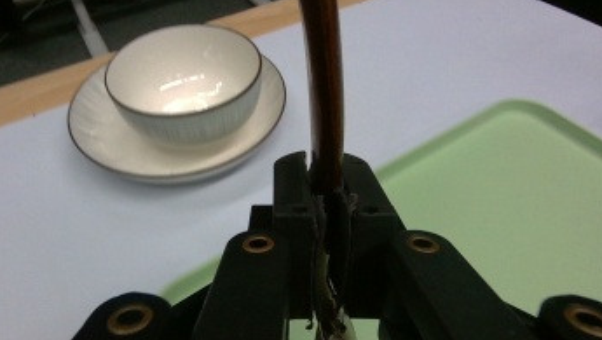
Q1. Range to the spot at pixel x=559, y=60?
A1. 427 mm

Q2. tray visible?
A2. yep

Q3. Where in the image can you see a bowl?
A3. x=182, y=82

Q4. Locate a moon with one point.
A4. not in frame

